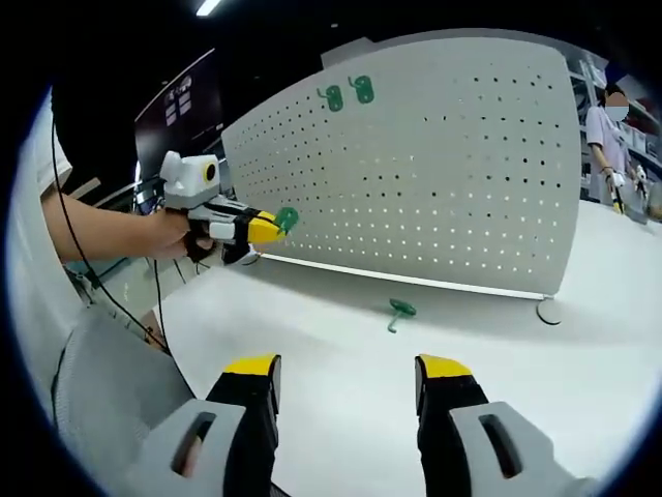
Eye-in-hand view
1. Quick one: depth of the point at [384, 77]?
About 220 millimetres
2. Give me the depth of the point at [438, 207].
About 279 millimetres
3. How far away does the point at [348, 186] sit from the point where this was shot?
About 342 millimetres
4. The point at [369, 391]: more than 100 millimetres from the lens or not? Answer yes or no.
Yes
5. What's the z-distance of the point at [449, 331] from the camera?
About 250 millimetres
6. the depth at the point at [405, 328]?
About 276 millimetres
